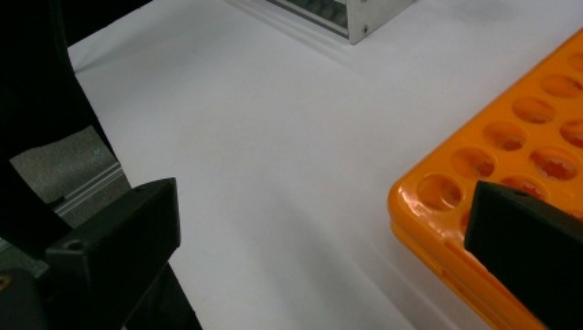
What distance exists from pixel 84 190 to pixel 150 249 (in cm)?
141.3

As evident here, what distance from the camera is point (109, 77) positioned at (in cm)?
36.4

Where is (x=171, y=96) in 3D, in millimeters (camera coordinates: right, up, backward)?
(-126, 71, -312)

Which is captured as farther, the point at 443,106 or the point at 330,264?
the point at 443,106

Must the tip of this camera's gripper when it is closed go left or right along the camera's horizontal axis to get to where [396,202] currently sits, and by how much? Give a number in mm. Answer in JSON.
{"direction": "right", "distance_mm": 40}

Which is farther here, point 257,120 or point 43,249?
point 43,249

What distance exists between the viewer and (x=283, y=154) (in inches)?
9.11

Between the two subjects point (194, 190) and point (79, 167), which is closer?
point (194, 190)

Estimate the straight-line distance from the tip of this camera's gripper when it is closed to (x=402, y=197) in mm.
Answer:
50

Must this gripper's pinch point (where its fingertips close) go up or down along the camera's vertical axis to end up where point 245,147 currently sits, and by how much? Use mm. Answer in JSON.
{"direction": "up", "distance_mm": 21}

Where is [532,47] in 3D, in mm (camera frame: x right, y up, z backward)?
(189, 92, -233)

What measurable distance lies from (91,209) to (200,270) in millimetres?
1204

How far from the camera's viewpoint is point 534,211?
0.231ft

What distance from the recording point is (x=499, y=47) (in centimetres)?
24.1

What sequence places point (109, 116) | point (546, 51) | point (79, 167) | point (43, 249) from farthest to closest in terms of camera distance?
point (79, 167)
point (43, 249)
point (109, 116)
point (546, 51)

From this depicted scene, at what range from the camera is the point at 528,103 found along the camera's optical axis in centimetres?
15.1

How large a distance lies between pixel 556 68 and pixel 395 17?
0.573 ft

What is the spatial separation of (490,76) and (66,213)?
1.429 metres

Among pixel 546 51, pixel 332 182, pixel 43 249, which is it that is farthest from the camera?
pixel 43 249

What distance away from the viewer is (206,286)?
0.611 feet

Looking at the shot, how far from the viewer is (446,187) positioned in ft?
0.451

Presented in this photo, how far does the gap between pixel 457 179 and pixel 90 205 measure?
53.45 inches

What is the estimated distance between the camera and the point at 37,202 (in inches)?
16.57

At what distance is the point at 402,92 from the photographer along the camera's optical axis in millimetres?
239

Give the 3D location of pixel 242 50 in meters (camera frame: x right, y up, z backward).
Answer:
(-0.054, 0.126, -0.329)

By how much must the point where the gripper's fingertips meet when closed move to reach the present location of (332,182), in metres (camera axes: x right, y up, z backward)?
(0.019, -0.005, -0.095)

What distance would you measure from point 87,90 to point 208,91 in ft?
0.571
